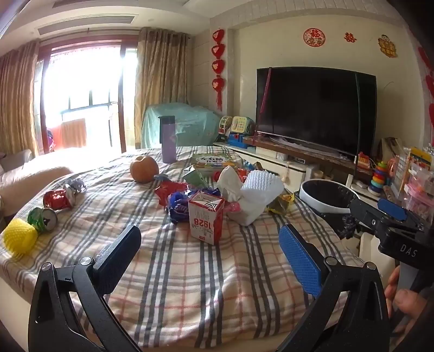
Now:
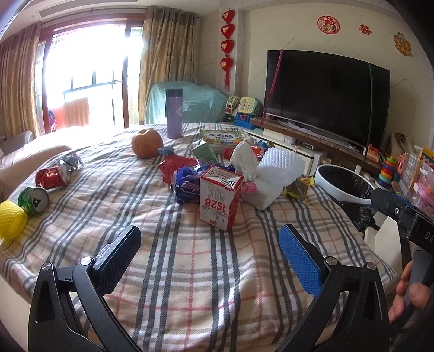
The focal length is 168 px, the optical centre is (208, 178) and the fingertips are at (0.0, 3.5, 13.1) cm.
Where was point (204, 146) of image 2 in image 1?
[194, 173]
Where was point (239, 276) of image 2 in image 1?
[223, 280]
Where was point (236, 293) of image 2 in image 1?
[220, 294]
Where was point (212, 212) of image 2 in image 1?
[201, 230]
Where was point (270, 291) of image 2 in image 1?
[248, 292]
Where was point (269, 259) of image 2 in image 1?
[249, 267]
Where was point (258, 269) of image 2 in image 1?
[238, 274]
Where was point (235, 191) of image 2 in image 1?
[216, 212]
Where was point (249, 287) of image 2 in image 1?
[231, 289]
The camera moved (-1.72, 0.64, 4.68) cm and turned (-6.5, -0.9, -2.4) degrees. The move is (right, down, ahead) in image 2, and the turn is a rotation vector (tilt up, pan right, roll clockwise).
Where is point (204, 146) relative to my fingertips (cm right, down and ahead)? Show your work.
Match in image 1: (194, 173)
Lens distortion: small
With the camera's turn undone = (194, 173) rotated by (6.5, 0.9, 2.4) degrees = (197, 153)
Parallax in x = 197 - 204 = -7 px, too small to triangulate
Depth ~ 31.5 cm
Right of the camera = (x - centre x) * depth / focal length = (204 - 208) * 31.5 / 168 = -0.8 cm
Down from the camera = (y - centre y) * depth / focal length = (146 - 178) * 31.5 / 168 = -6.0 cm
From the fingertips = (right, down, depth) - fingertips = (-0.8, -6.0, 31.5) - (0.0, 3.5, 13.1) = (-0.8, -9.5, 18.4) cm
Between the fingers? no
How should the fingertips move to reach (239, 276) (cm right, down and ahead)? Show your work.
Match in image 1: (223, 280)
Lens distortion: too large to triangulate
Depth ~ 16.4 cm
Right of the camera ~ 3.5 cm
Down from the camera ~ 11.0 cm
From the fingertips = (right, down, depth) - fingertips = (3.5, 11.0, 16.4) - (0.0, 3.5, 13.1) = (3.5, 7.5, 3.3) cm
Between the fingers? no
